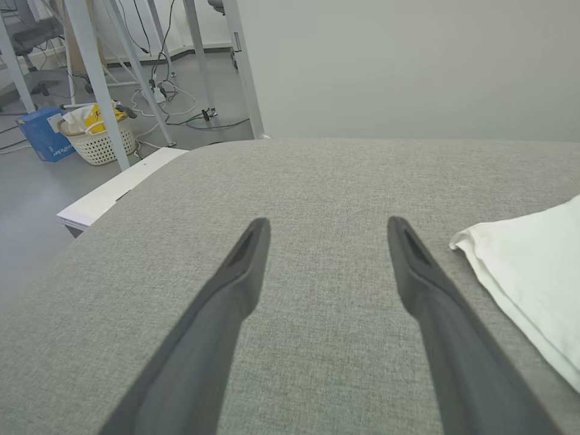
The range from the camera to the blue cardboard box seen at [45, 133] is 1281 mm.
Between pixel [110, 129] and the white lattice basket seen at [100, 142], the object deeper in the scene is the white lattice basket seen at [100, 142].
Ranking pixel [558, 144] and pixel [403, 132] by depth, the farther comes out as pixel [403, 132].
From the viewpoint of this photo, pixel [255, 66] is 587 mm away.
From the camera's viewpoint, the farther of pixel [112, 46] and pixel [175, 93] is pixel [112, 46].
